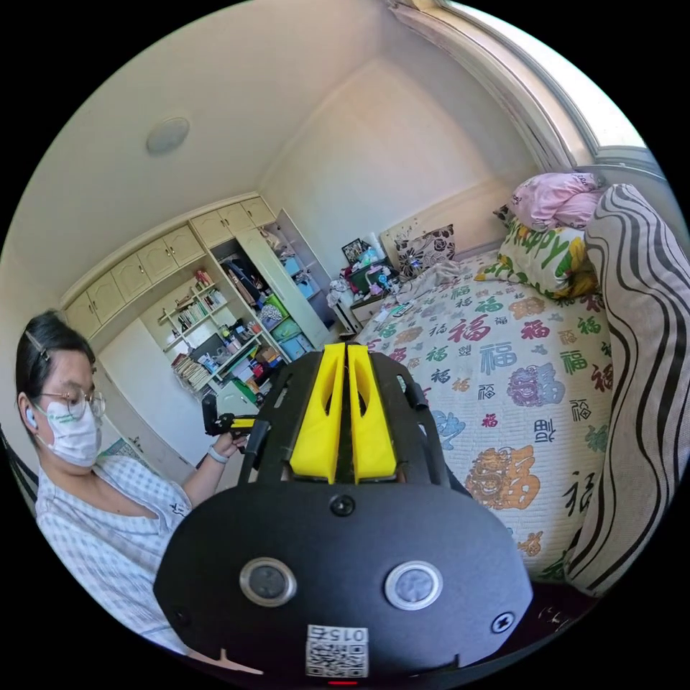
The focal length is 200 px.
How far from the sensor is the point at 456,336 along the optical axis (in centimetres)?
80.0

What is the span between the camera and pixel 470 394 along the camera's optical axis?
536 mm

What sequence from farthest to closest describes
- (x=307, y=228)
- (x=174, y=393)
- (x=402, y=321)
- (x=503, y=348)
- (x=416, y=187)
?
(x=307, y=228), (x=174, y=393), (x=416, y=187), (x=402, y=321), (x=503, y=348)

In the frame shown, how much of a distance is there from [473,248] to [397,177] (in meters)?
1.020

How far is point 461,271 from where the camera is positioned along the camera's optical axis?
133.9cm

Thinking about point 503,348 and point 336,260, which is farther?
point 336,260

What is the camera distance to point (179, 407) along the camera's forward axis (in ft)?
6.493

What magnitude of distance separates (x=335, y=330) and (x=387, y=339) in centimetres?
202.9

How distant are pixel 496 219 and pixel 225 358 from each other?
3121mm

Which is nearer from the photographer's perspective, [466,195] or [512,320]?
[512,320]

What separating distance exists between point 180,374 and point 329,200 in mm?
2626

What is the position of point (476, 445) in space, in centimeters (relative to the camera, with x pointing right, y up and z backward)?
(33.1, -24.0, -40.2)

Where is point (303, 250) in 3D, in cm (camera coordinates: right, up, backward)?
(-58.9, 146.5, -277.3)

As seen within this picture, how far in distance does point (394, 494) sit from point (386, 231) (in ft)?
7.770

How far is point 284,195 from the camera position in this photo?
2.294m

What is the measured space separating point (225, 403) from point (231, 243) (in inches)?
79.97

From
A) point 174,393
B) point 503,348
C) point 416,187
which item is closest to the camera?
point 503,348

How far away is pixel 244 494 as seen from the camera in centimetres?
4.5

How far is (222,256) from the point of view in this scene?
231.2 centimetres

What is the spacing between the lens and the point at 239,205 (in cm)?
220.4

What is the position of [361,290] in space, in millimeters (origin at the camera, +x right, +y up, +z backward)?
(213, 672, -2239)

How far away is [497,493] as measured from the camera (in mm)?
280

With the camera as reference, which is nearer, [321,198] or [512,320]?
[512,320]
